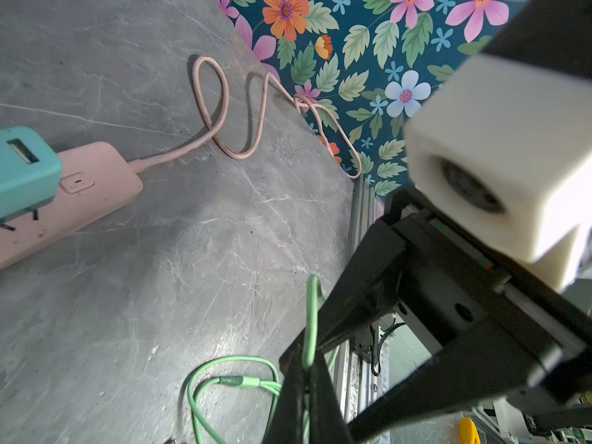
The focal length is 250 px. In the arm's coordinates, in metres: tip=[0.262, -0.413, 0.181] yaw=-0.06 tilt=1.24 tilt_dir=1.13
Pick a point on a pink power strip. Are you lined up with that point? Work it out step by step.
Pink power strip: at (83, 195)
Spot straight below the gripper: (152, 385)
Error right in the picture ≈ -0.091 m
Error up in the picture ≈ 0.101 m
Picture right, in the arm's axes = (cos(yaw), sin(yaw)) = (cos(-0.06), sin(-0.06)) = (0.998, -0.060)
Picture up, in the arm's axes = (-sin(yaw), cos(yaw)) = (0.060, 0.998)
Move = error right × picture right + error up × picture up = -0.091 × (0.998, -0.060) + 0.101 × (0.060, 0.998) = (-0.085, 0.106) m
Target = tip + move = (0.262, -0.413) + (-0.085, 0.106) = (0.177, -0.307) m
Length of the move = √((-0.085)² + 0.106²) = 0.136 m
Lined up (within 0.02 m)? 0.136 ≥ 0.02, so no
